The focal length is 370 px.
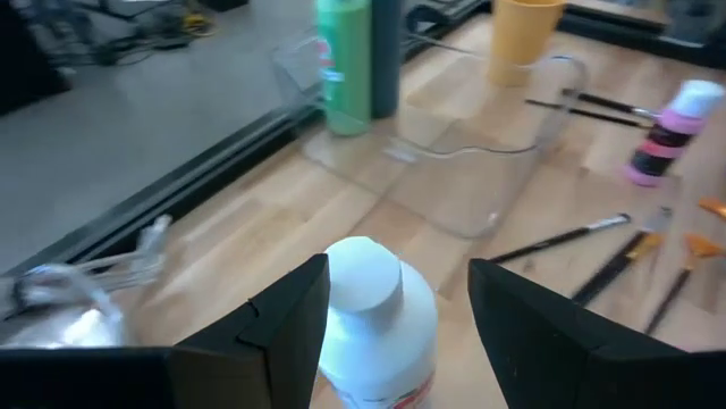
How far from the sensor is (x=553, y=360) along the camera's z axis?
0.218 ft

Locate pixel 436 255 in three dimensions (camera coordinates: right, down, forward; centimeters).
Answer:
(5.7, 3.8, 29.9)

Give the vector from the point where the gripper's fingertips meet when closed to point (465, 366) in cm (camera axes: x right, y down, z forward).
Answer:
(5.6, 8.6, 13.3)

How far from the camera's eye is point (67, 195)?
1.521m

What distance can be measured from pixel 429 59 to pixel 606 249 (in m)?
0.334

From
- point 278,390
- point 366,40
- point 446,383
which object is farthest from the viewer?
point 366,40

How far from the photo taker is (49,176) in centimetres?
159.5

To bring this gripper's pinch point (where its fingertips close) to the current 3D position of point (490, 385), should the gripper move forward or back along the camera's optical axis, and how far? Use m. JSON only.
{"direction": "forward", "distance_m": 0.124}

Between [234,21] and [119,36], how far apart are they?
757 millimetres

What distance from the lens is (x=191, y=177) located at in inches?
13.55

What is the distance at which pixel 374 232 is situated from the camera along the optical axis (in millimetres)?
316

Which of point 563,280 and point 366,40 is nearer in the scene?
point 563,280

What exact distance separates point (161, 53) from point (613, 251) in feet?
8.846

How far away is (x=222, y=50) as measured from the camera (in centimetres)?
231.0

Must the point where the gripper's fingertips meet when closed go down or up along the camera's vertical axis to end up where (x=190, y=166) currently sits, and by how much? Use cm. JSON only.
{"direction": "up", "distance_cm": 5.9}

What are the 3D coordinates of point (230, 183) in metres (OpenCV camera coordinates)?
(-0.132, -0.024, 0.358)

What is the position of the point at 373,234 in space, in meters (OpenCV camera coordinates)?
(0.006, 0.023, 0.314)

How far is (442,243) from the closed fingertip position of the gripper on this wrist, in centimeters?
20.4

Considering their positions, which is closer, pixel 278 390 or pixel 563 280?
pixel 278 390

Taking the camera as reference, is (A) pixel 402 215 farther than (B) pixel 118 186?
No

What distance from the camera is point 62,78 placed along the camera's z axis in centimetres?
208.6

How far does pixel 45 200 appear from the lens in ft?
4.934

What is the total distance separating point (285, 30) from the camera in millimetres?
2483

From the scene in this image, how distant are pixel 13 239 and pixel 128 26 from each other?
1852 mm

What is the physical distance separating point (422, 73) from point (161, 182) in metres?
0.338

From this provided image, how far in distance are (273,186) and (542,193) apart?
0.829 feet

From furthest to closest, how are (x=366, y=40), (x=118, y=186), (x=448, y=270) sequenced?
(x=118, y=186) > (x=366, y=40) > (x=448, y=270)
